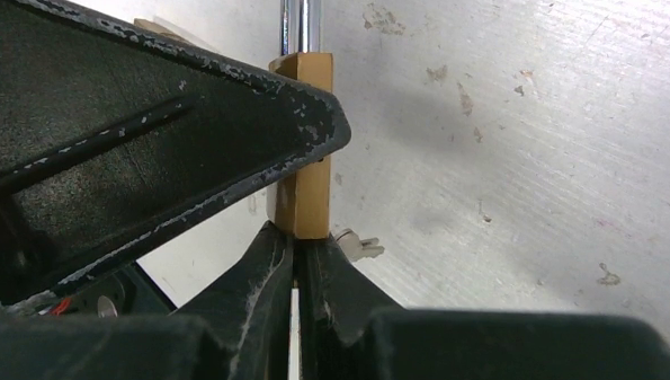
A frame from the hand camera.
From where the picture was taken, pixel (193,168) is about 0.104 m away.
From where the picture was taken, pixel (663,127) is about 0.156 m away.
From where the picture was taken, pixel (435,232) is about 0.209 m away.
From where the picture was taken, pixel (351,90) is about 0.223 m away.
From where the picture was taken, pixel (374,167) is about 0.222 m away.
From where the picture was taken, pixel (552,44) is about 0.171 m away.
